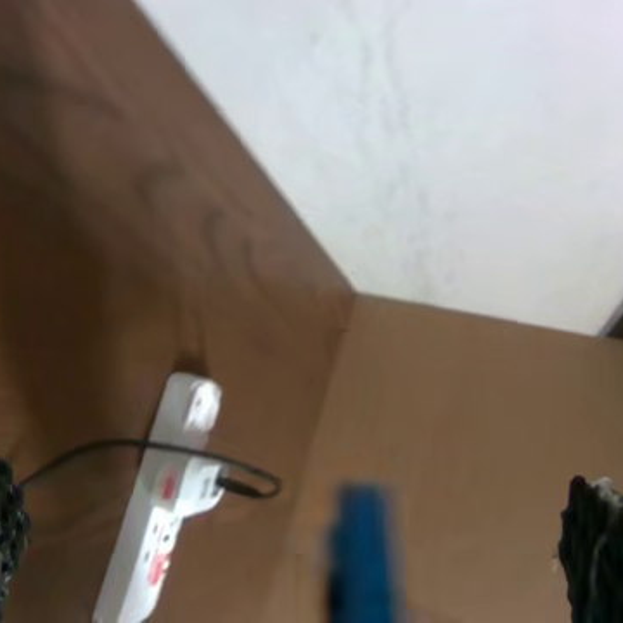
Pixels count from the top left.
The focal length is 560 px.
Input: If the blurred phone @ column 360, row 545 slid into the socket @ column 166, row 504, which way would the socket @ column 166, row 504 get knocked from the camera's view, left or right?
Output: left
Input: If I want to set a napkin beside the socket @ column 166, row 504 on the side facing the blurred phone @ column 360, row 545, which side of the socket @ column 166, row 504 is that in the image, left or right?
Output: right
